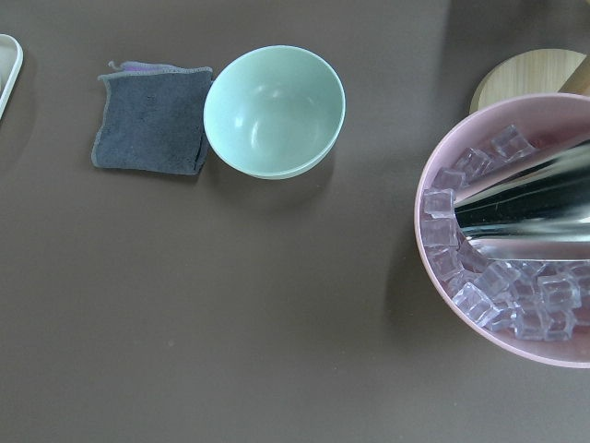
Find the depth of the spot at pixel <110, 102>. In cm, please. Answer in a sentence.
The spot at pixel <110, 102> lies at roughly 48.3 centimeters from the camera.
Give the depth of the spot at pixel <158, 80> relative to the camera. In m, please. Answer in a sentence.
The camera is separated from the spot at pixel <158, 80> by 0.477 meters.
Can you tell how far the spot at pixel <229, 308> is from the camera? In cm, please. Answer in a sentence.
In camera coordinates, the spot at pixel <229, 308> has a depth of 41.2 centimeters.
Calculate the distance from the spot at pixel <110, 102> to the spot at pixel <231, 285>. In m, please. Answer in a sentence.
Measured point to point, the spot at pixel <110, 102> and the spot at pixel <231, 285> are 0.255 meters apart.
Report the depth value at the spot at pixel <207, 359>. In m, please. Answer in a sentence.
Relative to the camera, the spot at pixel <207, 359> sits at a depth of 0.402 meters.
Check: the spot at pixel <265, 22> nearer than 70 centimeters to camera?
Yes
